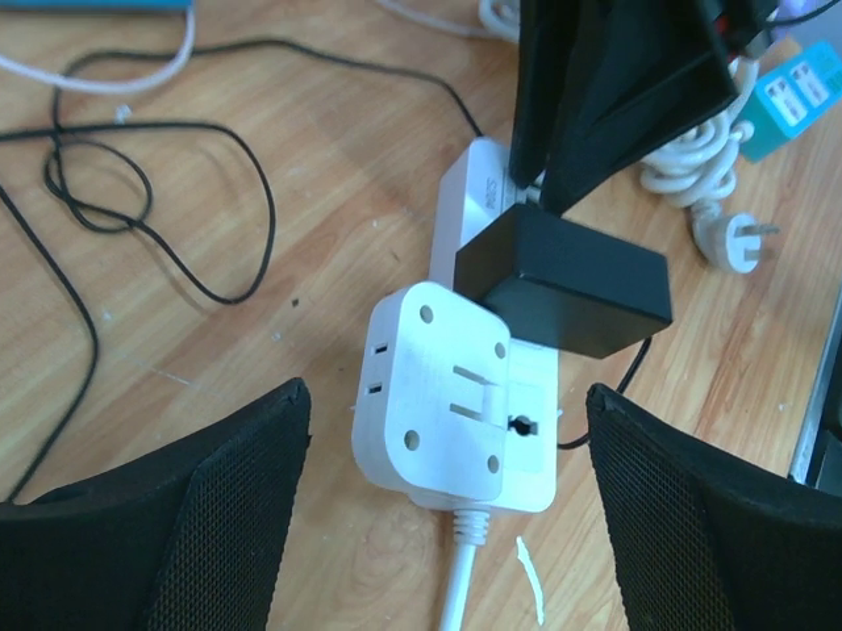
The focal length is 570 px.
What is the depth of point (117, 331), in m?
0.191
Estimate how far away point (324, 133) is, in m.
0.255
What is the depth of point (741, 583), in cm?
7.1
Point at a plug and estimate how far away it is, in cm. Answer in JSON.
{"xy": [730, 235], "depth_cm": 32.3}
